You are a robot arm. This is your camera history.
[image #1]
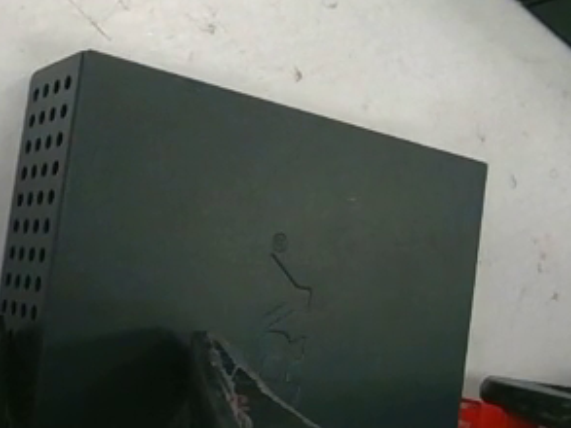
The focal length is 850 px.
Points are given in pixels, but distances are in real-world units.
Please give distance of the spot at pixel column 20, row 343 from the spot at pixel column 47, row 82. Between the spot at pixel column 20, row 343 and the spot at pixel column 47, row 82, the distance is 0.047 metres.
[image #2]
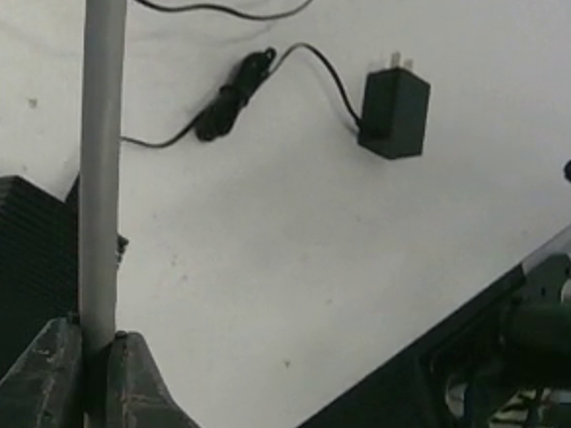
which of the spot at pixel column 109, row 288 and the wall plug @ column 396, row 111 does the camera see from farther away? From the camera's viewpoint, the farther of the spot at pixel column 109, row 288 and the wall plug @ column 396, row 111 is the wall plug @ column 396, row 111.
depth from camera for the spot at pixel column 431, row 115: The camera's distance to the spot at pixel column 431, row 115 comes out to 0.607 metres.
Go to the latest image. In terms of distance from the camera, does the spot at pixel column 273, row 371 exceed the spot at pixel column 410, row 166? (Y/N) N
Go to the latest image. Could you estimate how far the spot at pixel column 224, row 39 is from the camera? The spot at pixel column 224, row 39 is at a depth of 0.474 metres.
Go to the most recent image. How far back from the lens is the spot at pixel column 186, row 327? The depth of the spot at pixel column 186, row 327 is 0.440 metres.
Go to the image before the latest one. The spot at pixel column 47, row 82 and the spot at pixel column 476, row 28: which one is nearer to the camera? Of the spot at pixel column 47, row 82 and the spot at pixel column 476, row 28, nearest the camera position is the spot at pixel column 47, row 82.
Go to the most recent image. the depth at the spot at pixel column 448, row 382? Along the camera's viewing axis, the spot at pixel column 448, row 382 is 0.594 metres out.
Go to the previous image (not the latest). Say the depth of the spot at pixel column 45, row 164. The estimated depth of the spot at pixel column 45, row 164 from the camera is 0.145 metres.
